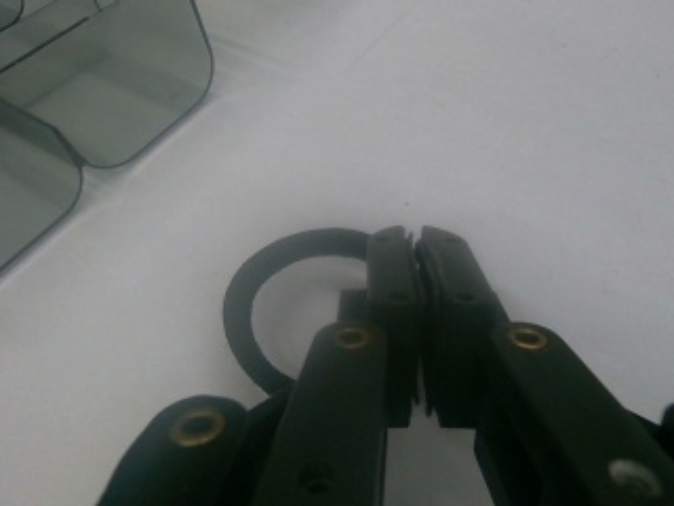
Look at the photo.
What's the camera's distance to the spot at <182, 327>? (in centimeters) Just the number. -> 12.4
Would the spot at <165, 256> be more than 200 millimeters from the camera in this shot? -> no
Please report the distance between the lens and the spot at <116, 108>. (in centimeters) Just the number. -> 14.9
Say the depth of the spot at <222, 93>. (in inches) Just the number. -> 7.0
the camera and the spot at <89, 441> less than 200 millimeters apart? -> yes
